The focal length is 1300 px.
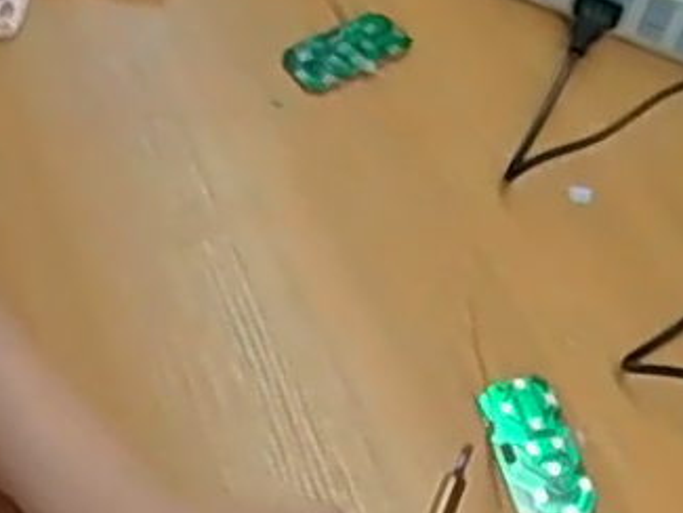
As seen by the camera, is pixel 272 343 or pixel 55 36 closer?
pixel 272 343

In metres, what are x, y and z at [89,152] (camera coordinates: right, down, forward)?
(-0.132, -0.054, 0.678)

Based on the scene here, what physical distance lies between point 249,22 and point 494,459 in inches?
12.05

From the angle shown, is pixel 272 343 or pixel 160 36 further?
pixel 160 36

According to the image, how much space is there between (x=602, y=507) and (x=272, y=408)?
159 millimetres

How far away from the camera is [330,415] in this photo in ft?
1.98

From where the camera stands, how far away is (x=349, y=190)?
2.268ft

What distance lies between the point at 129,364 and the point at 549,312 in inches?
8.43

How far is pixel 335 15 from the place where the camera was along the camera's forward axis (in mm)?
771

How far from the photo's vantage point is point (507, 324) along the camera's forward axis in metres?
0.65

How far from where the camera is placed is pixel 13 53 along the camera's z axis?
0.73m

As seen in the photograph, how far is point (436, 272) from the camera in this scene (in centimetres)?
66.4

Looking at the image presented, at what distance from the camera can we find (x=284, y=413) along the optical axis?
59.6cm

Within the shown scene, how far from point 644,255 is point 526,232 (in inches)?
2.43

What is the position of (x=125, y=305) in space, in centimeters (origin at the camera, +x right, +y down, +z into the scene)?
(-10.2, 2.3, 60.8)

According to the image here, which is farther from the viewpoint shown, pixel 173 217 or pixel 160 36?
pixel 160 36

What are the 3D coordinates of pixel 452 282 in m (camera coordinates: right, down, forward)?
(0.056, 0.013, 0.662)

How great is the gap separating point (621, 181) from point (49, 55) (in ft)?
1.06

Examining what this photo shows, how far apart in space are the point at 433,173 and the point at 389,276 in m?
0.07

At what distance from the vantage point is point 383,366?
62.8 cm

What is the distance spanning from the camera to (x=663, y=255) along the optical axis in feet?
2.25
